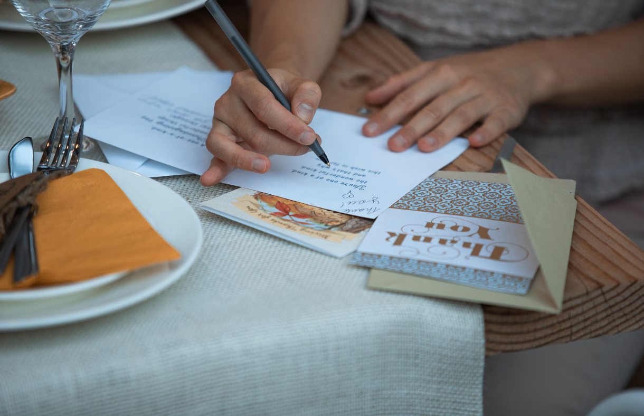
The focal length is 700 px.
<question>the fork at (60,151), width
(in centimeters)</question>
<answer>2.5 cm.</answer>
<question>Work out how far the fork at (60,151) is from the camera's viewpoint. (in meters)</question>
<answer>0.501 m.</answer>
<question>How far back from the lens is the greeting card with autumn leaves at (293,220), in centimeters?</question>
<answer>48.9 cm.</answer>
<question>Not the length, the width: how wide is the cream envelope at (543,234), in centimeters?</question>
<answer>9.9 cm.</answer>
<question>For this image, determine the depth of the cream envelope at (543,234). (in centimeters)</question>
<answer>43.0 cm.</answer>
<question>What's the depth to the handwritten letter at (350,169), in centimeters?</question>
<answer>56.2 cm.</answer>
